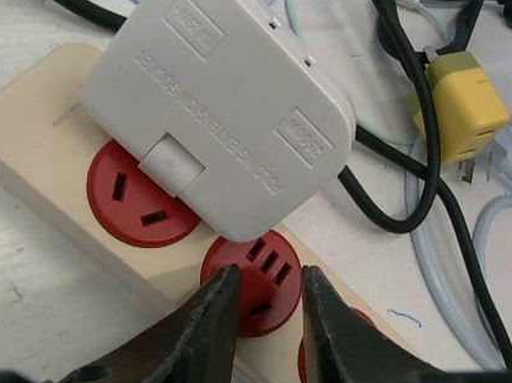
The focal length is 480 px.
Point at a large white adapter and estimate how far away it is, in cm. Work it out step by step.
Position in the image: (205, 87)
Opposite edges: (132, 14), (309, 197)
Apparent size = √((309 − 132)² + (197 − 14)²) = 255 px
Actual size ≈ 6.7 cm
Depth = focal length × actual size / apparent size = 480 × 6.7 / 255 = 12.6 cm
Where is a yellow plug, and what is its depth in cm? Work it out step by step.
Position in the image: (473, 113)
Opposite edges: (460, 53), (478, 153)
Apparent size = √((478 − 460)² + (153 − 53)²) = 102 px
Actual size ≈ 5.3 cm
Depth = focal length × actual size / apparent size = 480 × 5.3 / 102 = 24.9 cm
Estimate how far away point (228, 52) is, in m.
0.122
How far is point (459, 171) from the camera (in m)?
0.291
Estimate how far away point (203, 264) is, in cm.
15.2
